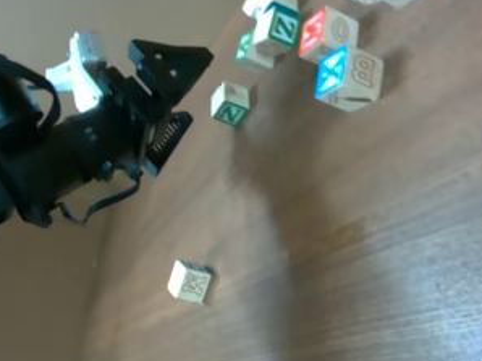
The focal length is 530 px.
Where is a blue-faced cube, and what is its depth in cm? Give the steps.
Location: (348, 81)
Endpoints: (317, 74), (380, 83)
Size in the image = sqrt((380 - 317)^2 + (83 - 74)^2) = 64 px
Physical size: about 4.1 cm
Depth = focal length * physical size / size in the image = 530 * 4.1 / 64 = 34.0 cm
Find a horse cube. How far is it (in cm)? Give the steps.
Location: (327, 33)
Endpoints: (301, 43), (355, 20)
Size in the image = sqrt((355 - 301)^2 + (43 - 20)^2) = 59 px
Physical size: about 4.1 cm
Depth = focal length * physical size / size in the image = 530 * 4.1 / 59 = 36.8 cm
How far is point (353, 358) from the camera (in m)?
0.291
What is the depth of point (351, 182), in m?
0.338
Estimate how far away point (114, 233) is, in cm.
98.6
